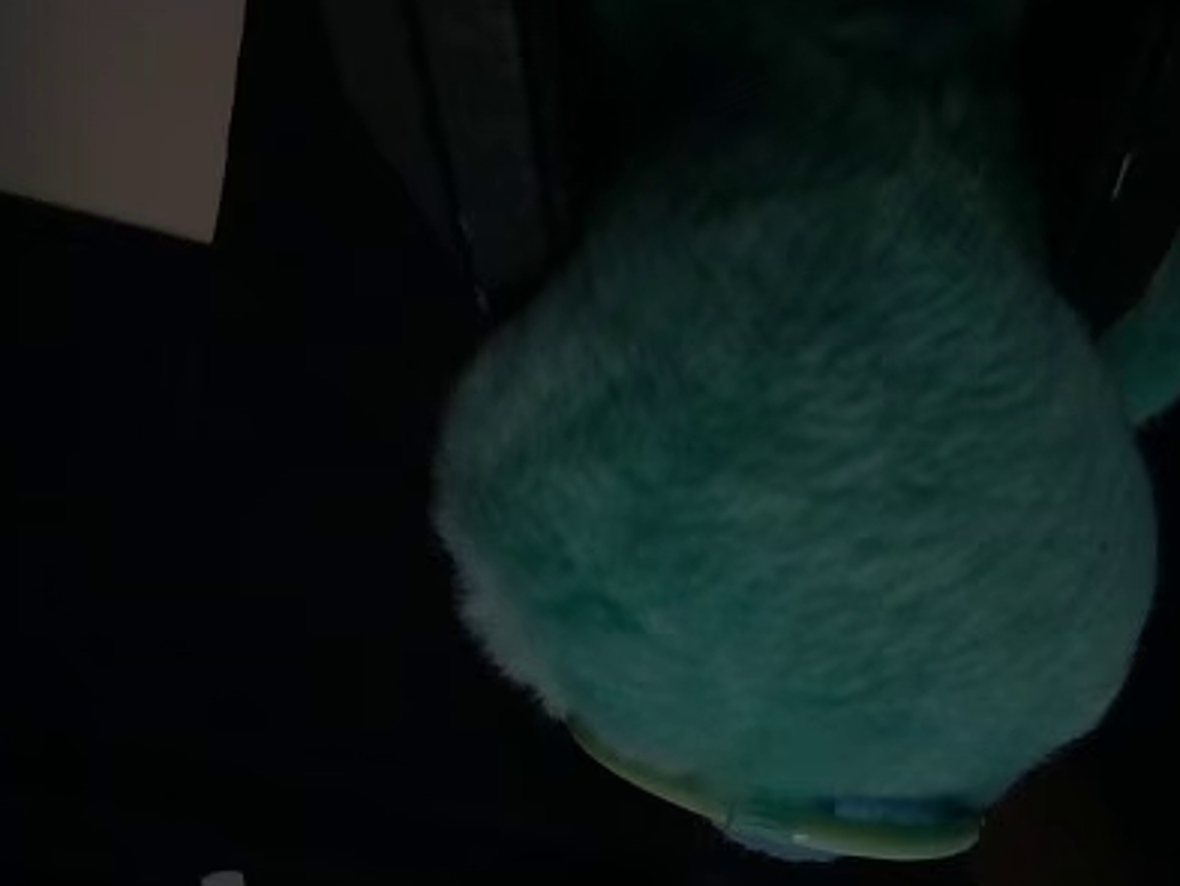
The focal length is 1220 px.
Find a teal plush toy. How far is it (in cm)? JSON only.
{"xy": [815, 521], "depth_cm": 7.6}
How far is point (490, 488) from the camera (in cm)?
8.6
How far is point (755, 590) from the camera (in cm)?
7.8
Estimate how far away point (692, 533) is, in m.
0.078
